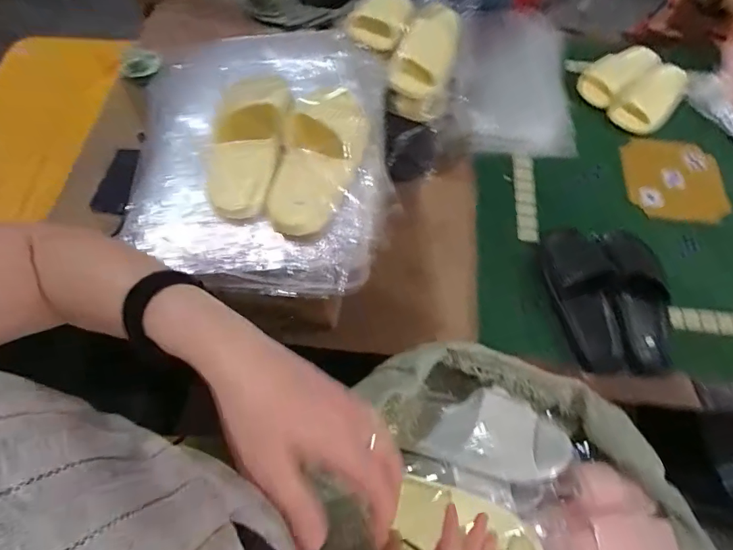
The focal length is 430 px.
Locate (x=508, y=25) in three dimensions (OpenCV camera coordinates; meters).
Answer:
(0.337, -0.589, 1.027)

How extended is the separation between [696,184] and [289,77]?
917mm

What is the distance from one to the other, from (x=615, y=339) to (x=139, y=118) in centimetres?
105.4

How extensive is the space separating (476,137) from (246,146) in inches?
22.83

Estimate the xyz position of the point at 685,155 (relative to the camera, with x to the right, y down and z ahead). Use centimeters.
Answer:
(73.8, -27.7, 100.2)

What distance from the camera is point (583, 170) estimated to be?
3.329 feet

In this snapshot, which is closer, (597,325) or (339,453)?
(339,453)

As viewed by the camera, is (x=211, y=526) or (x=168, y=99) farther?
(x=168, y=99)

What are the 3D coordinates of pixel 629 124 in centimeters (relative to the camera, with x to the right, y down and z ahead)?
(64.6, -37.1, 106.5)

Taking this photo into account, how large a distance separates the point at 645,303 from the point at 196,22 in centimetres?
137.8

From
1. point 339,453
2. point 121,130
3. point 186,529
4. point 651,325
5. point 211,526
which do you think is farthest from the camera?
point 121,130

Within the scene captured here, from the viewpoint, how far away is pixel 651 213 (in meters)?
0.983

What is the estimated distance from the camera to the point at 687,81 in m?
1.077

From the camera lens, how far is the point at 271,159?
639 millimetres

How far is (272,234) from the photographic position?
1.941ft

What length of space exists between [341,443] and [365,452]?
21 mm

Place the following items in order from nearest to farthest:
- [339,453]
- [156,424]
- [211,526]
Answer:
[339,453] < [211,526] < [156,424]

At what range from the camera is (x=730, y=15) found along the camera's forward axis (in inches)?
46.12

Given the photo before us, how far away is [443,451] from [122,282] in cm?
51.7

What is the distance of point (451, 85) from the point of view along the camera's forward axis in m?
0.939

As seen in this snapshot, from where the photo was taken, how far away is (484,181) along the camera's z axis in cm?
98.9

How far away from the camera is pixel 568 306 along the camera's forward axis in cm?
83.9

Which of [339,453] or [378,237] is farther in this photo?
[378,237]
